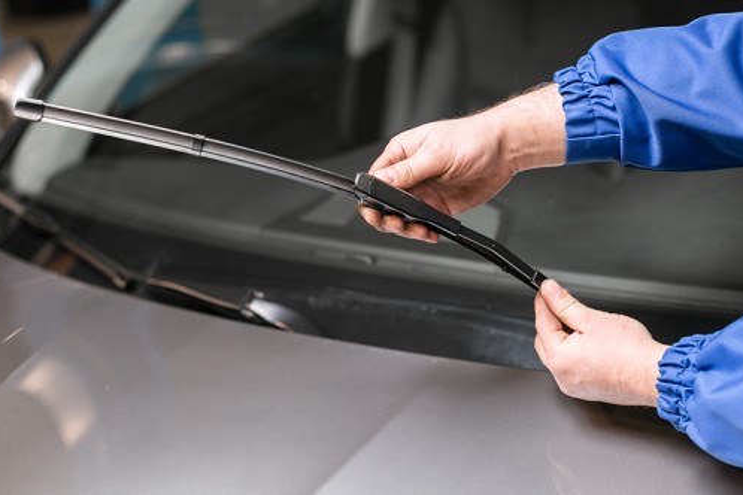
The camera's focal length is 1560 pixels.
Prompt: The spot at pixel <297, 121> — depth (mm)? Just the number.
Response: 1865

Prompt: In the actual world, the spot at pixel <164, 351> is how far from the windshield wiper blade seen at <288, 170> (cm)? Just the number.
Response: 23.1

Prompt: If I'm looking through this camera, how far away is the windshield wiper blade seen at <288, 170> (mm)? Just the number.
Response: 1336

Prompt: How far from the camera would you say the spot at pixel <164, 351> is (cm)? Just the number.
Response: 144.7

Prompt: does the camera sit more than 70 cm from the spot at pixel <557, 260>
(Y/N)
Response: Y.

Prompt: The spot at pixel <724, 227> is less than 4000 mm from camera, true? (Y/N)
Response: Y.

